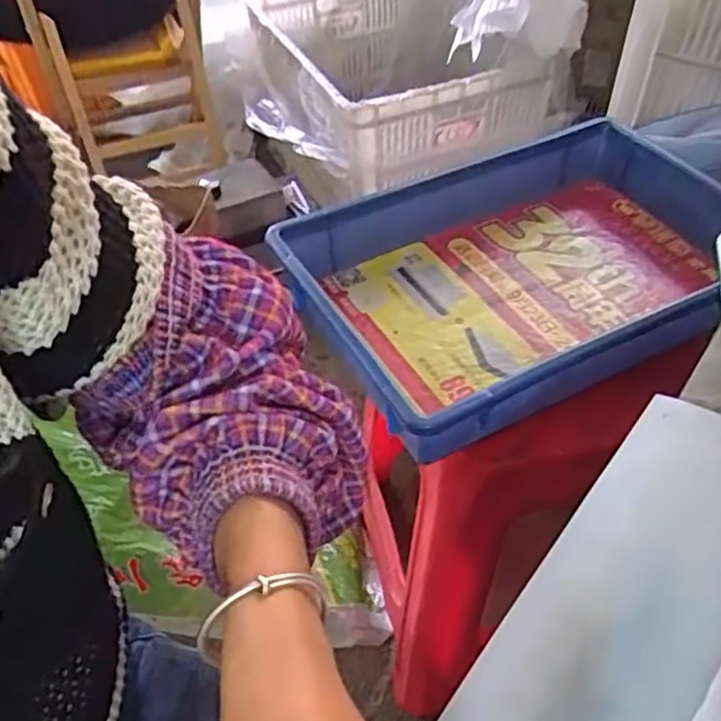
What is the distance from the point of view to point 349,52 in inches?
71.94

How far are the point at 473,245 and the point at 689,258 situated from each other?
0.751 feet

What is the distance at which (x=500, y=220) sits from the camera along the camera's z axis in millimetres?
816

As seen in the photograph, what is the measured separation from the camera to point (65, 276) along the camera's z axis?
253 millimetres

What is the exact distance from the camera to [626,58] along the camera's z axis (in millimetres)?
1343

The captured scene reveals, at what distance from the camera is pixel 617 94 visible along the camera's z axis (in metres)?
1.396

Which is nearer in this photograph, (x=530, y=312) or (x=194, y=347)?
(x=194, y=347)

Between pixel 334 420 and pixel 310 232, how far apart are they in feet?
1.339

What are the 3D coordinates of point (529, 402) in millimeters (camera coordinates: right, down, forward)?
(138, 35, 569)

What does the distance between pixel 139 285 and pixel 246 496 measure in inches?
3.79

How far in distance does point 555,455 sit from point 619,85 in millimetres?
1066

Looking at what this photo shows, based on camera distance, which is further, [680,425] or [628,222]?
[628,222]

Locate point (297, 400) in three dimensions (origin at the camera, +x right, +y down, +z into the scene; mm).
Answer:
(-28, 18, 314)

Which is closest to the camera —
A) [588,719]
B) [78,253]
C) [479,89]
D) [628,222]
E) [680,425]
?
[78,253]

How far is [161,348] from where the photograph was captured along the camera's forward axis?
0.994 feet

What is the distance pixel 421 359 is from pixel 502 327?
0.091m

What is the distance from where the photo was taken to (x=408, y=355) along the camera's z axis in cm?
66.6

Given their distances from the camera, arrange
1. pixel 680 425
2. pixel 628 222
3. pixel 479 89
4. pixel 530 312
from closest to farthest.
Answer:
pixel 680 425
pixel 530 312
pixel 628 222
pixel 479 89

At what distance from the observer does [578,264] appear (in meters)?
0.753

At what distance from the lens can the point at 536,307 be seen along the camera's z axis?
2.313 ft

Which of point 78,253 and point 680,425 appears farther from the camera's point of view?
point 680,425

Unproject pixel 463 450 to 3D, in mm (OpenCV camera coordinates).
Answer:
(89, 78, 597)

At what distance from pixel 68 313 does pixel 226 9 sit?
164.7cm
